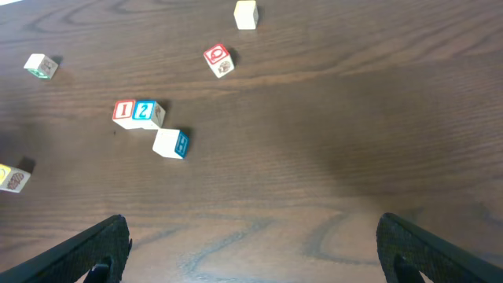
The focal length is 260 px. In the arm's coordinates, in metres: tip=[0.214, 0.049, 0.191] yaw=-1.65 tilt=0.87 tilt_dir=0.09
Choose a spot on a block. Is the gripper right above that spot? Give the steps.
Block: pixel (170, 146)
Going straight down, the gripper lands at: (287, 248)
Error right in the image ≈ -0.135 m
Error up in the image ≈ 0.117 m
Image right, in the arm's axes = (cos(yaw), sin(yaw)) = (cos(-1.65), sin(-1.65)) = (-0.079, -0.997)
Image up, in the arm's axes = (-sin(yaw), cos(yaw)) = (0.997, -0.079)
Move = error right × image right + error up × image up = -0.135 × (-0.079, -0.997) + 0.117 × (0.997, -0.079) = (0.127, 0.125) m
Goal = tip + move = (0.214, 0.049) + (0.127, 0.125) = (0.341, 0.174) m
Length of the move = √(0.127² + 0.125²) = 0.178 m
Lined up (within 0.02 m)? 0.178 ≥ 0.02, so no
